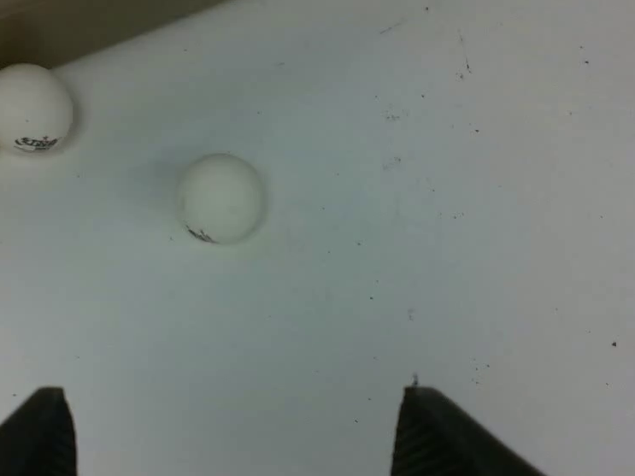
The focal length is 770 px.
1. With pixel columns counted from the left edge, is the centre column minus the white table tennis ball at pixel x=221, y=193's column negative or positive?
Positive
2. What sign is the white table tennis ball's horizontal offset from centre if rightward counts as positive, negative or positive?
Negative
